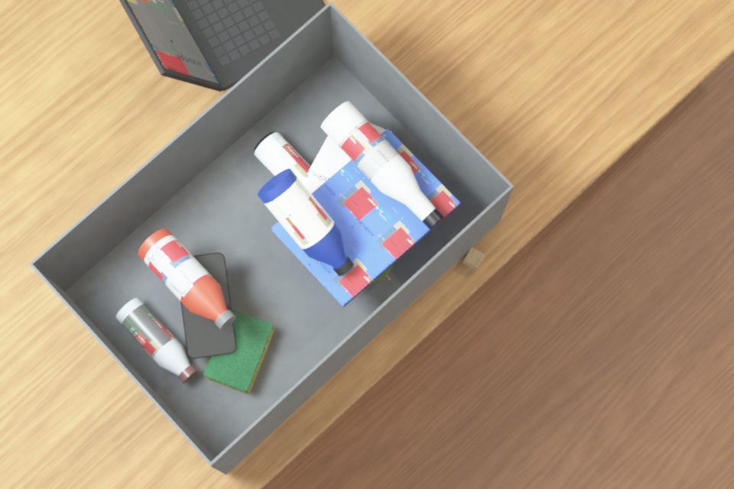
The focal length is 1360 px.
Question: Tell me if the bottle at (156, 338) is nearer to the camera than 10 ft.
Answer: Yes.

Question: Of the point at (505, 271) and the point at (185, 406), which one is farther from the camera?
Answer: point at (505, 271)

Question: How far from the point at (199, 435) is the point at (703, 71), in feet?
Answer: 3

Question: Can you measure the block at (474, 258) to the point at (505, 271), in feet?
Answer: 2

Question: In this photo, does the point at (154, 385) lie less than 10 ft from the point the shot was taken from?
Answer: Yes.

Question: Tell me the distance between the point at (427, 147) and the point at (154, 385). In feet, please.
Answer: 2

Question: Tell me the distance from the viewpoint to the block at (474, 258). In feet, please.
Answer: 7

